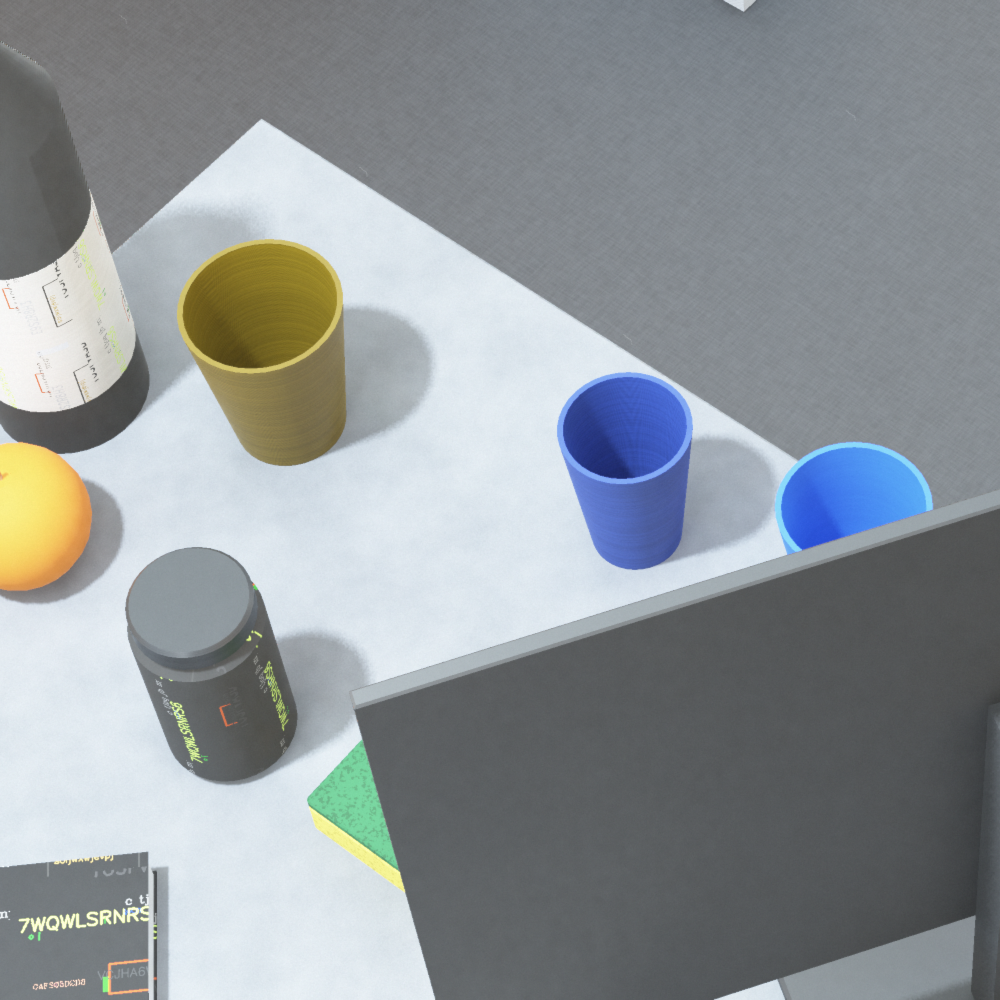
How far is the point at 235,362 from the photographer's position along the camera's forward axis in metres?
1.677

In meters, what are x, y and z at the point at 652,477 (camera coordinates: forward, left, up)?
(1.531, -0.075, 0.011)

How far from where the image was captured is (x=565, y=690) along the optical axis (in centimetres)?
113.0

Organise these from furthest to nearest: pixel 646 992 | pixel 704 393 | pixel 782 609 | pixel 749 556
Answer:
pixel 704 393 > pixel 749 556 > pixel 646 992 > pixel 782 609

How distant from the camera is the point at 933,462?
9.056 feet

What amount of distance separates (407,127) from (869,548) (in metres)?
1.976

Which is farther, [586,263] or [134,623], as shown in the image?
[586,263]

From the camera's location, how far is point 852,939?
1375mm

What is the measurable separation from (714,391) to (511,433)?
1172 mm

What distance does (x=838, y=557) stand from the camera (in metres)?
1.112

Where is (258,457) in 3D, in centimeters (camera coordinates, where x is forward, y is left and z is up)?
(167.5, 13.1, 2.3)

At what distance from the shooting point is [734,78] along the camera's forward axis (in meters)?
3.032

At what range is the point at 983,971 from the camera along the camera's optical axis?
4.629 feet

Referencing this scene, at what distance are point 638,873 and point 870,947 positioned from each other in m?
0.173

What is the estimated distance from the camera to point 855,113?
2992 millimetres

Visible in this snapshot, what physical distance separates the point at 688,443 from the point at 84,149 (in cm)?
163.7
